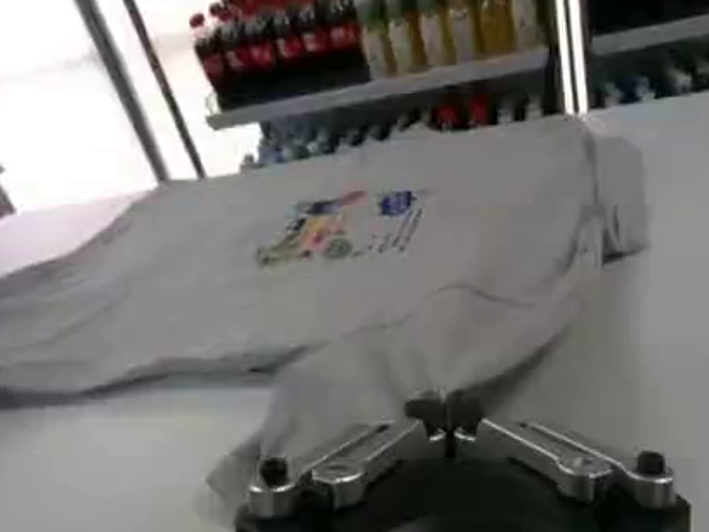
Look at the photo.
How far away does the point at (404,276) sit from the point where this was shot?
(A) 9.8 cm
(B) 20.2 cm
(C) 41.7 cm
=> (C)
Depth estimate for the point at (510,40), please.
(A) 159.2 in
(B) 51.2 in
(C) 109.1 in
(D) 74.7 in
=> (B)
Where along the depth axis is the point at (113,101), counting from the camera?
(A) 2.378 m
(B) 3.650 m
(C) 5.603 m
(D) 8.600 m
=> (A)
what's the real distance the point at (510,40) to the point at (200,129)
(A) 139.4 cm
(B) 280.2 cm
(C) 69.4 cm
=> (A)
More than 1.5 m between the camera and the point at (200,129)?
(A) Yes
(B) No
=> (A)
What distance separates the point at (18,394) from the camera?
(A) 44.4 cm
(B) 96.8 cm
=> (A)
